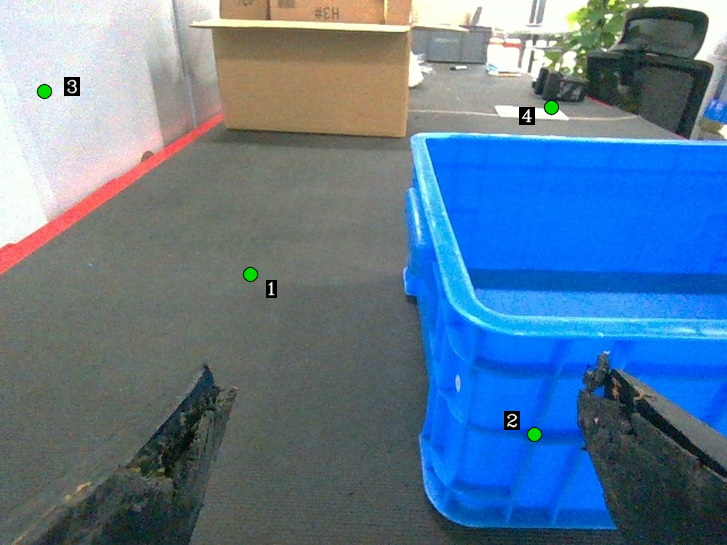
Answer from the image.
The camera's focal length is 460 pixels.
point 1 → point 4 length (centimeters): 135
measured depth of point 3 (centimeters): 68
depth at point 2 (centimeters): 24
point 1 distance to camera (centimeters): 57
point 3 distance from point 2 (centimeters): 81
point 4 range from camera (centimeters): 153
